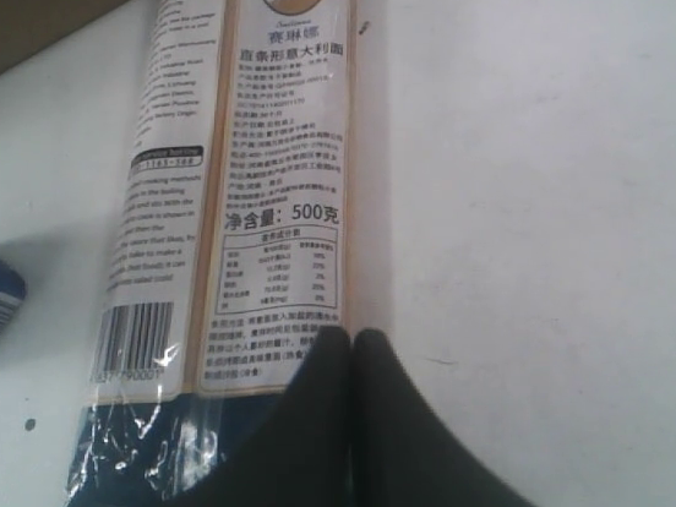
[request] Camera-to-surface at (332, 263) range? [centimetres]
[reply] 18.9
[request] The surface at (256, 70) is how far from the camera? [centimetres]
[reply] 22.5
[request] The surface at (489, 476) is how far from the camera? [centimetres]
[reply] 7.3
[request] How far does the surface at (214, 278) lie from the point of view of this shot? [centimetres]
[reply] 19.3
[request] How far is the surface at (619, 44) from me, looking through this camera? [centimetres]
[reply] 20.7
